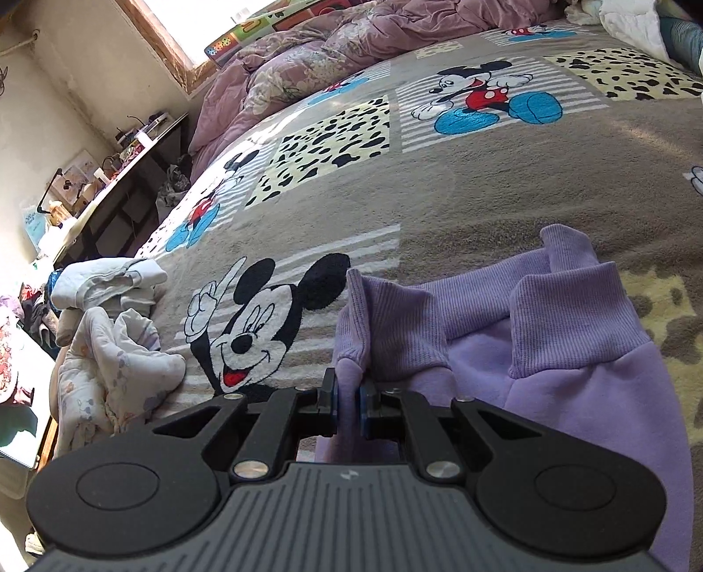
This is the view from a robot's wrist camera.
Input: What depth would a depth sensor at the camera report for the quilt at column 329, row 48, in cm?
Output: Roughly 90.2 centimetres.
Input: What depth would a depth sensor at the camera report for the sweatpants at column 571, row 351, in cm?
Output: Roughly 13.3 centimetres.
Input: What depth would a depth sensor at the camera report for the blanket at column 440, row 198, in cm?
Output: Roughly 29.9 centimetres.
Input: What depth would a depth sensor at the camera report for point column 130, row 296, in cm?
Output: Roughly 44.2 centimetres.
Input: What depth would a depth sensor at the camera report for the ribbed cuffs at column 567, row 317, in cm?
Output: Roughly 14.6 centimetres.
